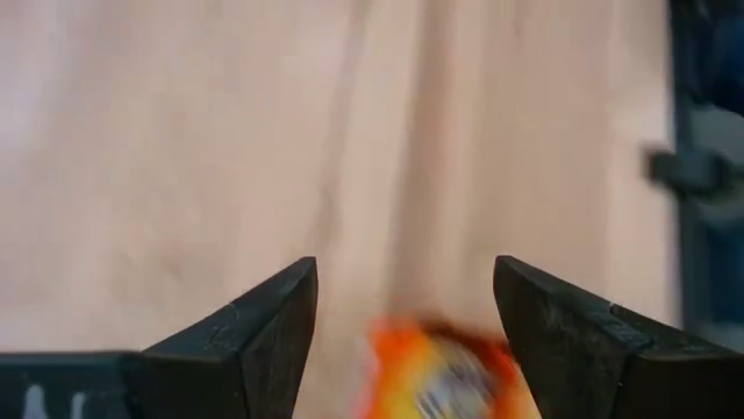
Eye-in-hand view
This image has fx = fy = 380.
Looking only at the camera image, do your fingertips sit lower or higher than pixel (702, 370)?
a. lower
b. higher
b
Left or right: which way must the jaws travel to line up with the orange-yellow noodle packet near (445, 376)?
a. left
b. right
b
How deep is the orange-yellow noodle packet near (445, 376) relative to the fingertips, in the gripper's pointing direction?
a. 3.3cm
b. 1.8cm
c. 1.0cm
a
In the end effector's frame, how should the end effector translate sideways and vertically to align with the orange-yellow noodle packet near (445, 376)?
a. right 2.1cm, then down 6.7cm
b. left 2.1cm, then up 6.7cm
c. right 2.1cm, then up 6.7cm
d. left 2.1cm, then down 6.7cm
a
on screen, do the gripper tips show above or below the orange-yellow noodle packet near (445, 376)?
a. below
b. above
b
